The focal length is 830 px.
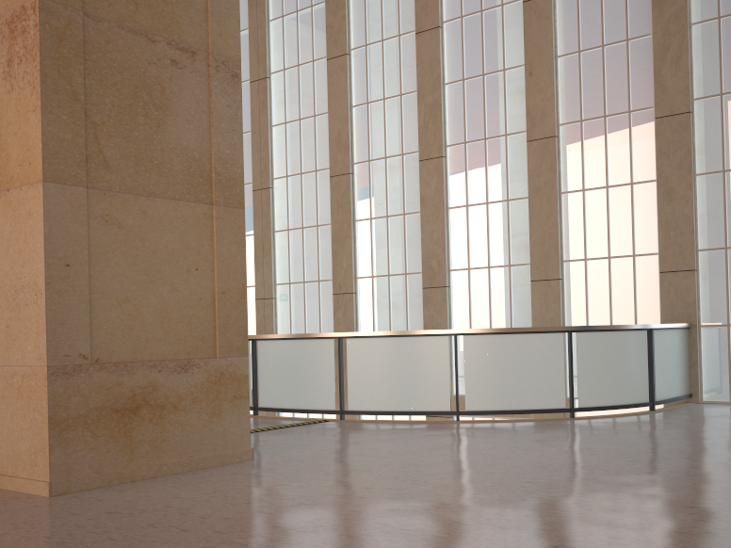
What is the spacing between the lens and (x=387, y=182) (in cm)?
2391

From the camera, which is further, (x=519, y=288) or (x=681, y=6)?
(x=519, y=288)

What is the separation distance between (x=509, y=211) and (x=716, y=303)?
569cm

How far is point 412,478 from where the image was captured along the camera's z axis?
9.66 metres

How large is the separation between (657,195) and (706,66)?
116 inches

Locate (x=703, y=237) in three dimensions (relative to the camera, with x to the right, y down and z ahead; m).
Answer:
(7.46, -0.80, 18.25)

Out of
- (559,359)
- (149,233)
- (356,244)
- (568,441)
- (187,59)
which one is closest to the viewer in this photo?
(149,233)

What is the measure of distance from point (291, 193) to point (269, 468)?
16.4m

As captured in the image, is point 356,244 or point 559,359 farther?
point 356,244

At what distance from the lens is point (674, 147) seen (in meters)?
18.6

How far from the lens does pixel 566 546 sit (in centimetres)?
638

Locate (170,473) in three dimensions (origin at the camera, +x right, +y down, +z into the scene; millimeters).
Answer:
(-2472, 2521, 10500)

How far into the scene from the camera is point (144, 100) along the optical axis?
10720mm

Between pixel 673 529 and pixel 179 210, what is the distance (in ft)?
23.6

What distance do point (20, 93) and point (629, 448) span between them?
9069 millimetres

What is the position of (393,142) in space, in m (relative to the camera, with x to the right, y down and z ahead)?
(0.79, -3.70, 23.84)

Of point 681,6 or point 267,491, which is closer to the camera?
point 267,491

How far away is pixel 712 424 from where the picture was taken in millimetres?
14094

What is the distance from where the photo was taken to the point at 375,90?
24.3 m

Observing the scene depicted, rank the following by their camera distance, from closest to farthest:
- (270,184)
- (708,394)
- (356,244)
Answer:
1. (708,394)
2. (356,244)
3. (270,184)

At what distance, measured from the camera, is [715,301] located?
709 inches

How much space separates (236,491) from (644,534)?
451 cm

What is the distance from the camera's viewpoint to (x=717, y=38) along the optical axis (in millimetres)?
18295
